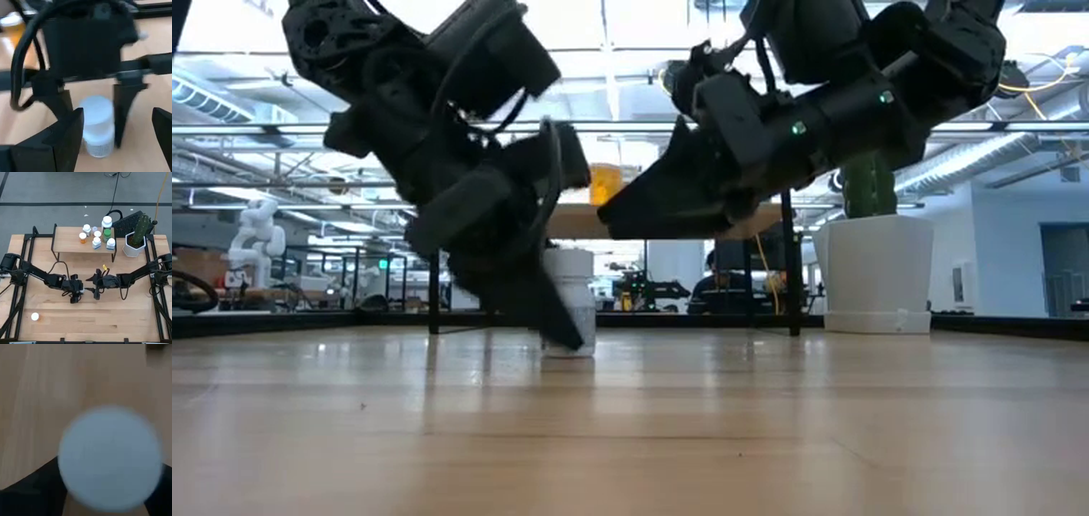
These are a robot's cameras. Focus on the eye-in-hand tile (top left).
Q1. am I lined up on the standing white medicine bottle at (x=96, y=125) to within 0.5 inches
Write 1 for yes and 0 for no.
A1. 0

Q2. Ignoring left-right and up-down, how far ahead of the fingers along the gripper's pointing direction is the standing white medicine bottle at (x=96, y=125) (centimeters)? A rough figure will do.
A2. Approx. 2 centimeters

